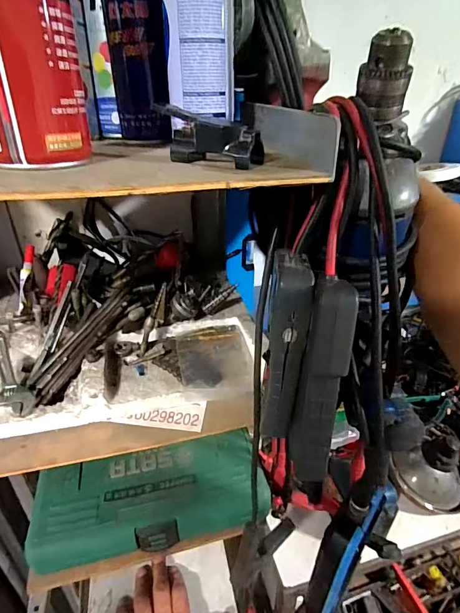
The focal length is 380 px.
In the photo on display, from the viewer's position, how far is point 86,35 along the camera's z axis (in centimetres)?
34.7

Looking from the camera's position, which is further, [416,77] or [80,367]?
[416,77]

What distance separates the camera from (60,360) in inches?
14.40

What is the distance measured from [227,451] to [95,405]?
0.828 feet

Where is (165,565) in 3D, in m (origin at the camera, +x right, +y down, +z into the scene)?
(-0.096, 0.387, 0.571)

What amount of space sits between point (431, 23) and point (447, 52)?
7.0 centimetres

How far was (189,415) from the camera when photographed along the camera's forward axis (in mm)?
354

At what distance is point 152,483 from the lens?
48.7 centimetres

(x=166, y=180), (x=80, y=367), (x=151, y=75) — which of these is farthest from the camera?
(x=80, y=367)

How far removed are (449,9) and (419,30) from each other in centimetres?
5.5

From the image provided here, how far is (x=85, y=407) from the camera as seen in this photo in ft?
1.079

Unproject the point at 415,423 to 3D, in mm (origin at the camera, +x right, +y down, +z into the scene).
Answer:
(227, 144, 469)

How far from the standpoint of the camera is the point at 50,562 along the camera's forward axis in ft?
1.435

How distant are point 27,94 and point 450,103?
860mm

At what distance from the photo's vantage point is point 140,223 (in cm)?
49.8

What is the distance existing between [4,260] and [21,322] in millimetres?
117

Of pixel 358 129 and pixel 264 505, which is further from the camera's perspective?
pixel 264 505

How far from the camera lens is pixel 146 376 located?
0.366 m

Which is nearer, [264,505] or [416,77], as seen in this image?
[264,505]

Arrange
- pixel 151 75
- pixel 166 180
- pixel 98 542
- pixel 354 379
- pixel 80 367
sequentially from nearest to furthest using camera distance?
pixel 166 180
pixel 354 379
pixel 151 75
pixel 80 367
pixel 98 542

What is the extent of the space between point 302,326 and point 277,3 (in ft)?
0.887

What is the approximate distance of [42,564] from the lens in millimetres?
433

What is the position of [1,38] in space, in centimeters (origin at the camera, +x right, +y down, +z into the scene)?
(-12.2, -14.3, 20.4)
